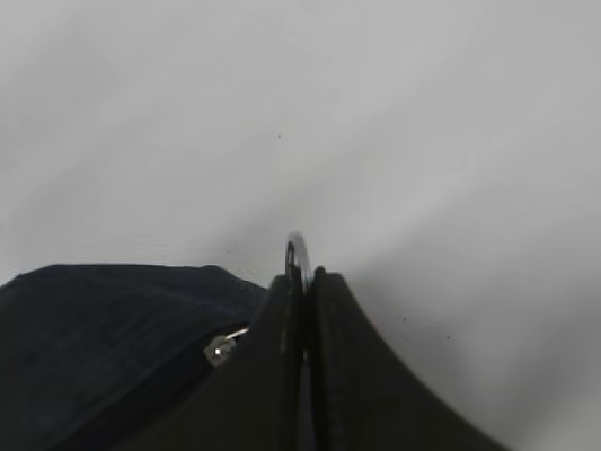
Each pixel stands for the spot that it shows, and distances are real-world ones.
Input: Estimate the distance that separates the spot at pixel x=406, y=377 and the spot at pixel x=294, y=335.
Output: My estimate is 2.1 cm.
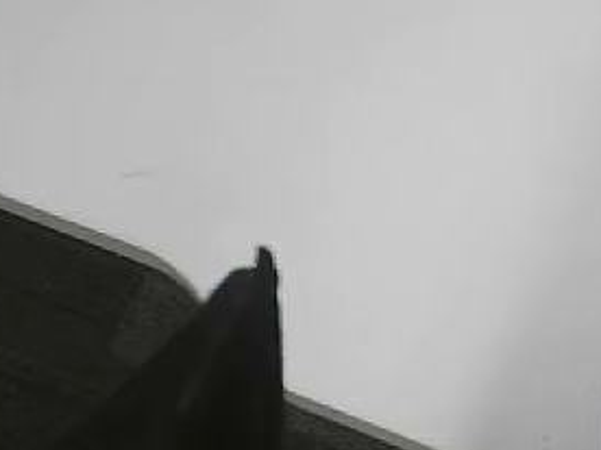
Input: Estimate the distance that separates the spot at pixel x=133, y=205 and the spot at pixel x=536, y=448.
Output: My estimate is 15.8 cm.
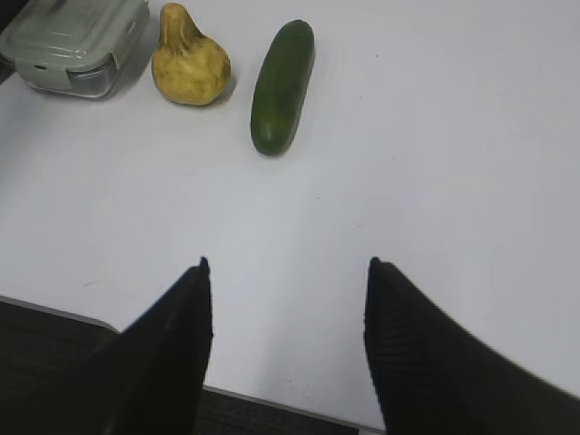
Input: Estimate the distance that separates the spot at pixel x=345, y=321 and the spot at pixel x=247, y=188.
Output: My estimate is 14.2 cm.
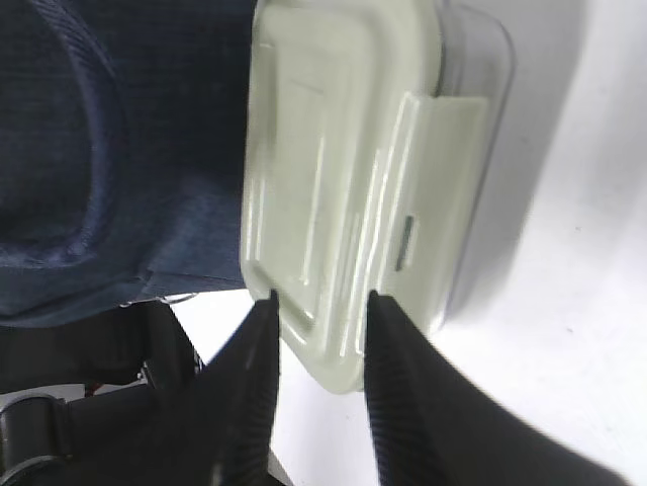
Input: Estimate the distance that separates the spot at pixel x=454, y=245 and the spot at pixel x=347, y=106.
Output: My estimate is 5.9 cm.
